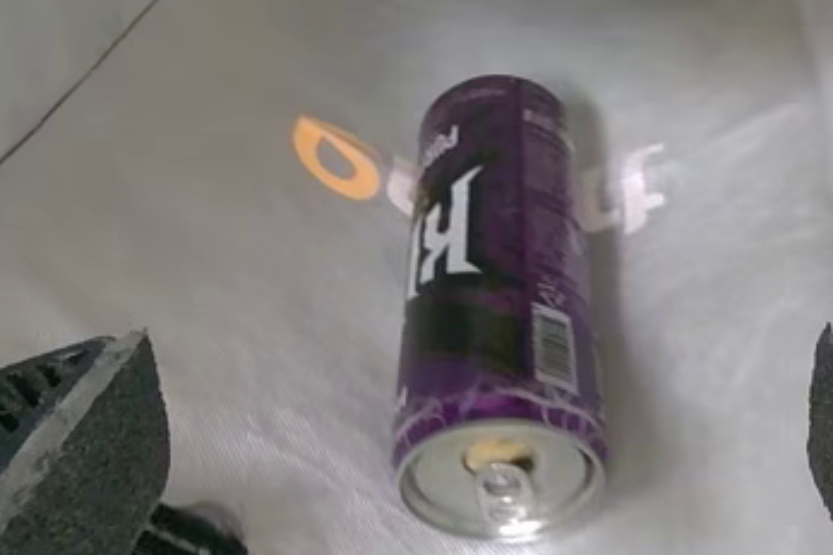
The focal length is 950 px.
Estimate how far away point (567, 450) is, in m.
0.249
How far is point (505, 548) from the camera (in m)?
0.271
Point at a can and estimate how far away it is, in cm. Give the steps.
Position in the image: (488, 284)
Edge pixels: (404, 308), (589, 308)
Span in the image = 589 − 404 = 185 px
Real span ≈ 5.4 cm
Distance = focal length × real span ÷ span in the image = 950 × 5.4 ÷ 185 = 27.7 cm
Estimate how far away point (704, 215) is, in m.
0.347
